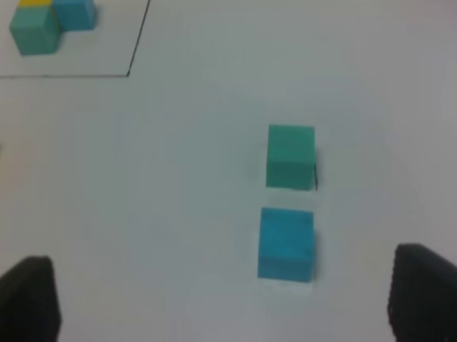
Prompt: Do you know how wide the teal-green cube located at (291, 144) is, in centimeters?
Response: 3.8 cm

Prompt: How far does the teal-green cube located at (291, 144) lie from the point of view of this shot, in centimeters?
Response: 40.4 cm

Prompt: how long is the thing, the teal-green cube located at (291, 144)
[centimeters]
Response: 5.5 cm

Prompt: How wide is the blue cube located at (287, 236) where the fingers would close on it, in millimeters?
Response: 39 mm

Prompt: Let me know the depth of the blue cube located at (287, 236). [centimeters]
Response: 35.9 cm

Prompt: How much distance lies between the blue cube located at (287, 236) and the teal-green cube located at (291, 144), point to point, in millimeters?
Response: 83 mm

